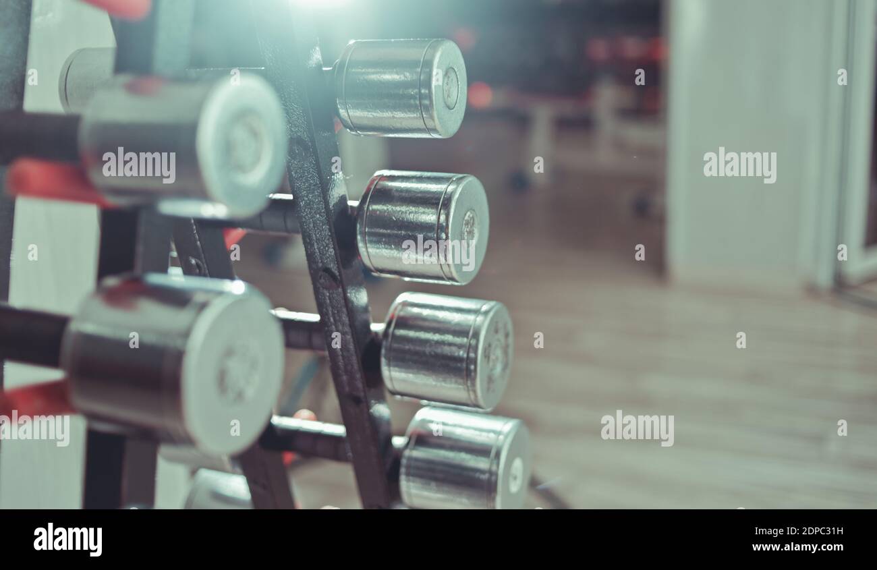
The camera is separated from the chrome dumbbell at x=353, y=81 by 75.1 centimeters.
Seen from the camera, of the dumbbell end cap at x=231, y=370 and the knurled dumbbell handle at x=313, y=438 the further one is the knurled dumbbell handle.
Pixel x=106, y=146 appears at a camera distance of 58.2 centimeters.
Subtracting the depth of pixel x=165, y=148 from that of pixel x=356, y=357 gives 22.2 centimeters.
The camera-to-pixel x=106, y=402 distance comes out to 58.7 centimeters.
